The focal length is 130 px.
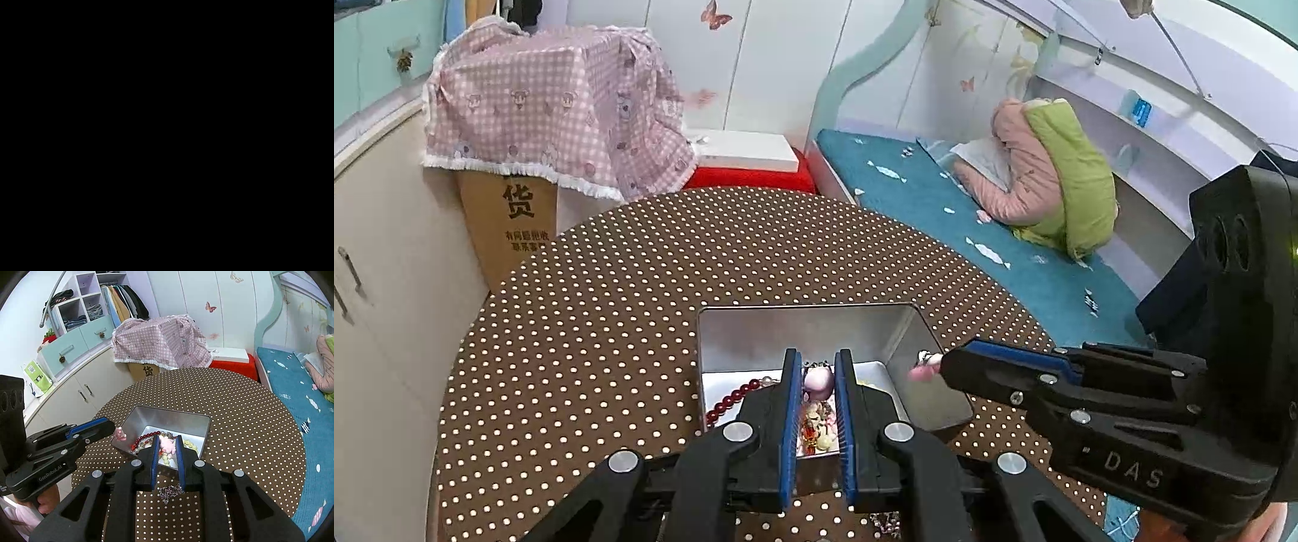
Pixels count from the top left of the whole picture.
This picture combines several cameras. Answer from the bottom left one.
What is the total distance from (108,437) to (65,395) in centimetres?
69.2

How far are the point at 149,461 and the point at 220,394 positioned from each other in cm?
28.8

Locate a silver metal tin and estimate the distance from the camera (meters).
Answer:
(167,419), 0.240 meters

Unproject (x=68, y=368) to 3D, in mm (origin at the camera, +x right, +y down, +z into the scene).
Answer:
(-751, -293, 746)

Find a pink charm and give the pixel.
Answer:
(167, 446)

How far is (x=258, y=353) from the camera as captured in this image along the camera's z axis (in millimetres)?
1000

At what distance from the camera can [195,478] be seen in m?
0.07

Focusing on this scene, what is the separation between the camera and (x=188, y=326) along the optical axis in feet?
3.34

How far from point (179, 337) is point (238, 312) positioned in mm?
745

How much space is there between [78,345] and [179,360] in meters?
0.88

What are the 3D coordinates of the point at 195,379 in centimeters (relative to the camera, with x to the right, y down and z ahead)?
(8.8, -8.7, 39.0)

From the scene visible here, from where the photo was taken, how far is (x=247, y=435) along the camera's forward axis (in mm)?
216

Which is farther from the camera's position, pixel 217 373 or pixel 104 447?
pixel 217 373

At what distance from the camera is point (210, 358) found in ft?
3.87

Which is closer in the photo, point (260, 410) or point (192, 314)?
point (260, 410)

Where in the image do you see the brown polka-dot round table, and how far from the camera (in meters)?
[240, 417], 0.250 meters

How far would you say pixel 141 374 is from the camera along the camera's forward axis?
1166mm

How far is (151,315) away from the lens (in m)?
1.26

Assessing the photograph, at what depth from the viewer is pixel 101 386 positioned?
37.65 inches

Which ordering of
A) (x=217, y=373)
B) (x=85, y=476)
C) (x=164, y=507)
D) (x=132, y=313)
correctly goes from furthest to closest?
(x=132, y=313), (x=217, y=373), (x=85, y=476), (x=164, y=507)
